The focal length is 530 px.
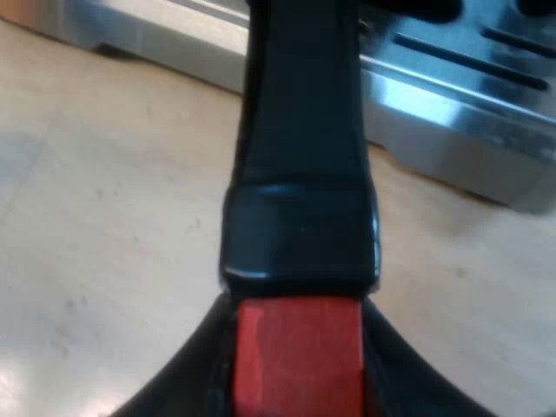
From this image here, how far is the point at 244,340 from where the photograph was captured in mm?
87

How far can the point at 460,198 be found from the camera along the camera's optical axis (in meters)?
0.271

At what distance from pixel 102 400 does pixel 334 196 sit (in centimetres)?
20.6

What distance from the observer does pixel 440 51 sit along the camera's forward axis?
0.230m

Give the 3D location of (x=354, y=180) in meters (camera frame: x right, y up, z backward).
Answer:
(0.012, 0.007, -0.095)

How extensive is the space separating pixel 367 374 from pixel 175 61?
21.3 cm

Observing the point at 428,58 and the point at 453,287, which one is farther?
the point at 453,287

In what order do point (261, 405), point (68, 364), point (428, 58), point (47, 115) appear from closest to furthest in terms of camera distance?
point (261, 405)
point (428, 58)
point (68, 364)
point (47, 115)

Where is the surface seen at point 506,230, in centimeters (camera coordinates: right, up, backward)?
(11.0, -0.6, -26.6)

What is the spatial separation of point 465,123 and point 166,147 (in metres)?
0.152

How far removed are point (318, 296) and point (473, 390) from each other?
0.623 feet

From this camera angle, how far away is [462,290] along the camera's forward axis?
259 millimetres

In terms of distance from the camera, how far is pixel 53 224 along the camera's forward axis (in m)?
0.276

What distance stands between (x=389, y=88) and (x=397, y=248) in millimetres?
81

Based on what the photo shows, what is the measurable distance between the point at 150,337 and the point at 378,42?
174 millimetres

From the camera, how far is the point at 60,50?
0.997 ft

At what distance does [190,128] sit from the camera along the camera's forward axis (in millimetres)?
288

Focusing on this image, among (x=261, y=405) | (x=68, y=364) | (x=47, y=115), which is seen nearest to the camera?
(x=261, y=405)

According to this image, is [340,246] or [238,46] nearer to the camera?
[340,246]

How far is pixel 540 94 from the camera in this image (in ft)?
0.720

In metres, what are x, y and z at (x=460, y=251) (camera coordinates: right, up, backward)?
(0.086, -0.017, -0.264)

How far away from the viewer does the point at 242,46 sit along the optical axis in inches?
9.37

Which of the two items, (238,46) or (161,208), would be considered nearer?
(238,46)
